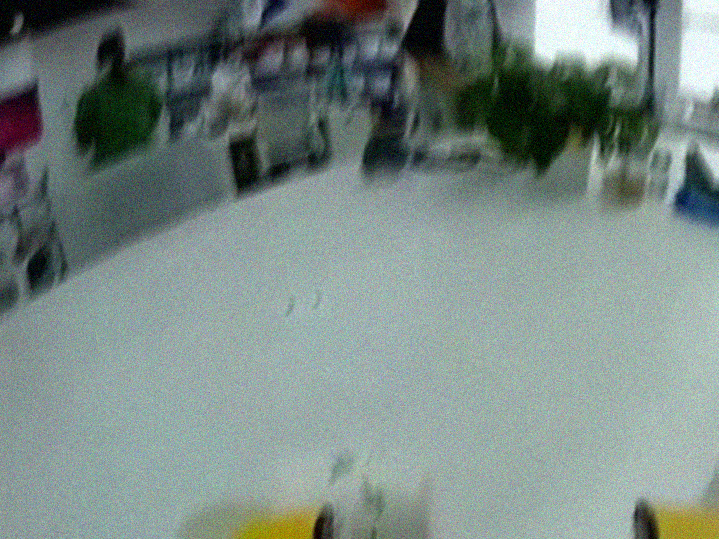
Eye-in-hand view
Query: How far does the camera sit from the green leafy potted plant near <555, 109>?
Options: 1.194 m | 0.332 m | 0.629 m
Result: 0.629 m
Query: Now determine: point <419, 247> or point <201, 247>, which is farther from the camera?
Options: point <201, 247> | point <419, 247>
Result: point <201, 247>
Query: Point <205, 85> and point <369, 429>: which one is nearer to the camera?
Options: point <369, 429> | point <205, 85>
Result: point <369, 429>
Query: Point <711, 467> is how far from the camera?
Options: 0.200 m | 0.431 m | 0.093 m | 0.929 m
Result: 0.200 m
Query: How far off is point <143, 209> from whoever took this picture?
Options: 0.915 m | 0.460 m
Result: 0.915 m
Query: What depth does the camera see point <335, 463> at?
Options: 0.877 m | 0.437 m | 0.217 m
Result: 0.217 m
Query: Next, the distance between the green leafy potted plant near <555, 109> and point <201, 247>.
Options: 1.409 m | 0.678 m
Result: 0.678 m
